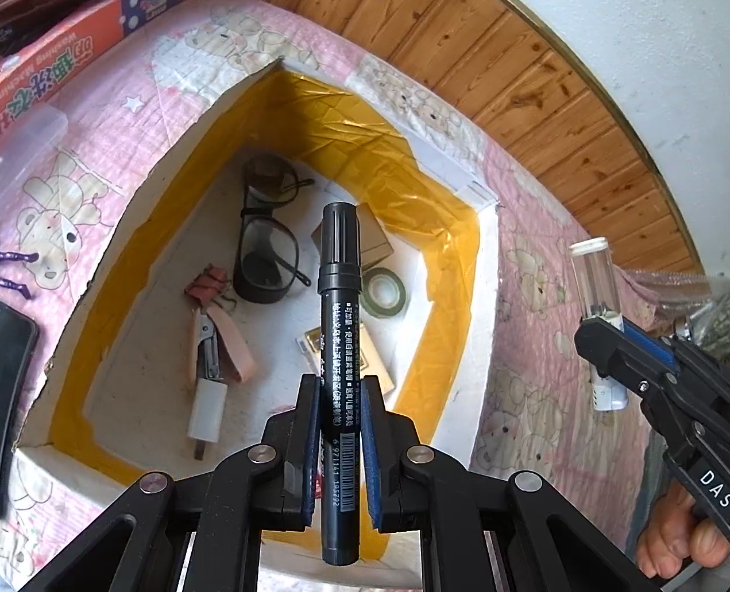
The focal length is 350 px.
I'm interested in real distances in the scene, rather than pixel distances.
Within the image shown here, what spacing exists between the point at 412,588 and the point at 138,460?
0.199 meters

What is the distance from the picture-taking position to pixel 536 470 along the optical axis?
1.260 ft

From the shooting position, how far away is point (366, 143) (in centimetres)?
28.3

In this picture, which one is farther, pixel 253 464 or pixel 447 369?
pixel 447 369

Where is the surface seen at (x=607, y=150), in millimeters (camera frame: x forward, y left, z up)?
(505, -458, 266)

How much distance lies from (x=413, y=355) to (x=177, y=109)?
1.113 ft

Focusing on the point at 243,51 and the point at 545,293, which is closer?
the point at 243,51

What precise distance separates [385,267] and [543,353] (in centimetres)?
27.6

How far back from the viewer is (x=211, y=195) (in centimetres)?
27.9

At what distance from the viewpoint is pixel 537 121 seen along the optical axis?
1.699 ft

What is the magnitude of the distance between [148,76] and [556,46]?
0.565 m

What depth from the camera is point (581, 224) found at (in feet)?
2.217

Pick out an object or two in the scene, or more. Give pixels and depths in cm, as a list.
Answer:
- tube (595, 276): 12.5 cm
- black marker (338, 281): 12.0 cm
- binder clip (207, 287): 25.3 cm
- tape roll (385, 293): 33.8 cm
- white charger (207, 408): 20.9 cm
- open white foam box (160, 373): 22.3 cm

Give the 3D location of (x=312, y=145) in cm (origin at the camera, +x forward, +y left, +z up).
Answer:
(29.9, 4.6, 13.7)

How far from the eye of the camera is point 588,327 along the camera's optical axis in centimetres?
12.7

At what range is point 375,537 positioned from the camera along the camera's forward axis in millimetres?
203

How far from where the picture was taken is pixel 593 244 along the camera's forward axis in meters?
0.123

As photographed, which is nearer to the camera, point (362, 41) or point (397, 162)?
point (397, 162)
